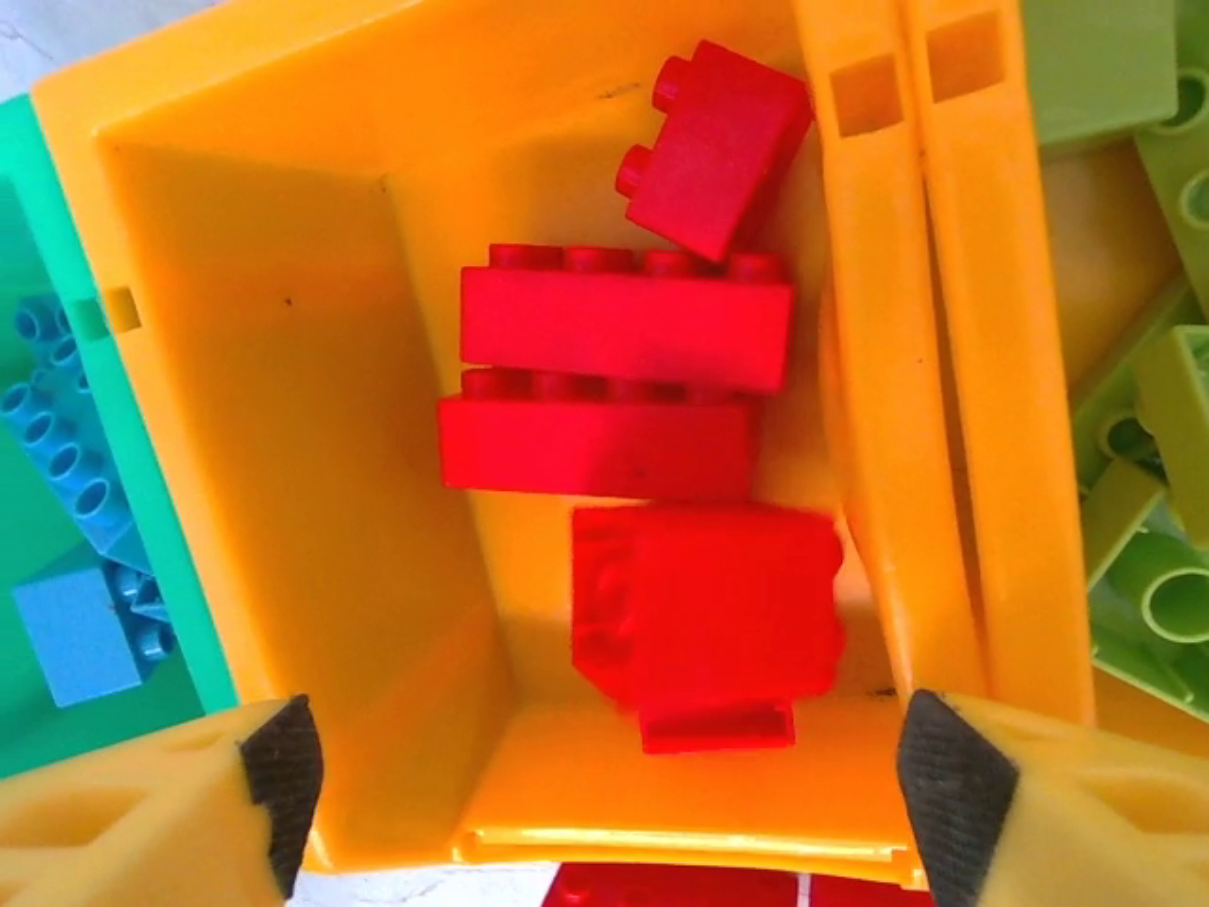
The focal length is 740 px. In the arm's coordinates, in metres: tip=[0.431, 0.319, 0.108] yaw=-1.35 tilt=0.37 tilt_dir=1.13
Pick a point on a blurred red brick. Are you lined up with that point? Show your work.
Blurred red brick: at (705, 633)
Going straight down, the gripper lands at: (679, 594)
Offset right in the picture ≈ 0.005 m
Offset up in the picture ≈ -0.007 m
Picture right, in the arm's axes = (cos(yaw), sin(yaw)) = (cos(-1.35), sin(-1.35)) = (0.219, -0.976)
Picture up, in the arm's axes = (-sin(yaw), cos(yaw)) = (0.976, 0.219)
Move = offset right · picture right + offset up · picture up = 0.005 · (0.219, -0.976) + (-0.007) · (0.976, 0.219) = (-0.006, -0.006) m
Goal = tip + move = (0.431, 0.319) + (-0.006, -0.006) = (0.425, 0.313) m
Distance to move = √((-0.006)² + (-0.006)²) = 0.008 m
Lined up (within 0.02 m)? 0.008 < 0.02, so yes
